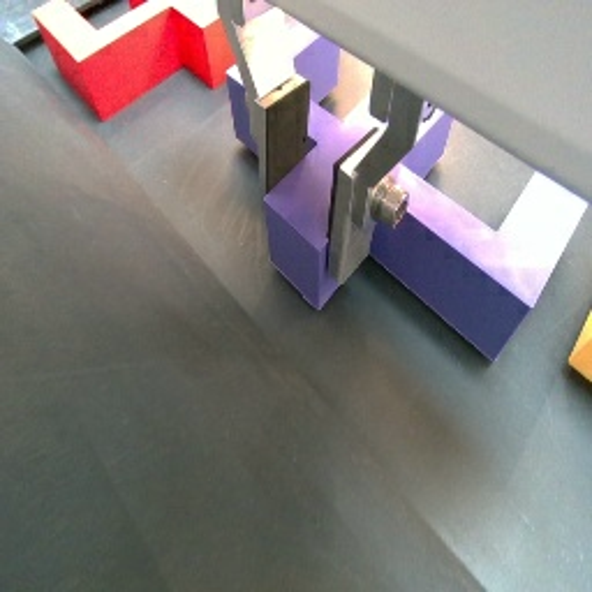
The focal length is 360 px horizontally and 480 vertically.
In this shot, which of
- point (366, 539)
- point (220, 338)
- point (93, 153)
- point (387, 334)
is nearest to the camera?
point (366, 539)

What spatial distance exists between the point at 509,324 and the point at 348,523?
0.086 meters

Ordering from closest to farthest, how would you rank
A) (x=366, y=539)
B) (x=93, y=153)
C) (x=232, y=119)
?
1. (x=366, y=539)
2. (x=93, y=153)
3. (x=232, y=119)

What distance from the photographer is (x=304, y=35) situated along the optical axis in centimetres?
20.0

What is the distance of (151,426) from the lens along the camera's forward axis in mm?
76

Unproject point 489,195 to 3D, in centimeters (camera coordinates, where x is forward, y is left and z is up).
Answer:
(18.4, -10.2, 4.0)

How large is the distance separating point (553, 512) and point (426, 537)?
52mm

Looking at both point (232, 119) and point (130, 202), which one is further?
point (232, 119)

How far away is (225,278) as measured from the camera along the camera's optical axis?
16.8 centimetres

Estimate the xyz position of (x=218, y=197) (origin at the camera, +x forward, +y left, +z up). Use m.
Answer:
(0.191, 0.037, 0.040)

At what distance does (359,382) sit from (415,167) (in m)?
0.085

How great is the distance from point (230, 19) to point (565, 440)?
16.3 centimetres

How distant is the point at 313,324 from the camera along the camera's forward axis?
0.511 feet

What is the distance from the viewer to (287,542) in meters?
0.075

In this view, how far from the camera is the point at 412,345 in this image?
15.0cm

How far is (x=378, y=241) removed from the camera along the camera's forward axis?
16.1cm

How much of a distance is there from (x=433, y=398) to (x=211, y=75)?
0.194m

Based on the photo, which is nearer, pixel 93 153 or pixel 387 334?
pixel 387 334

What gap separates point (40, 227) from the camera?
4.16 inches

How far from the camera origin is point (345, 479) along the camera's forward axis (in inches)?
4.05

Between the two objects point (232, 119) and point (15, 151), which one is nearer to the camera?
point (15, 151)

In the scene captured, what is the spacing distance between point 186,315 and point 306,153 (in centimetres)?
8.3

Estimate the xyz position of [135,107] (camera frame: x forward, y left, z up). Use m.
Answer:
(0.230, 0.098, 0.092)
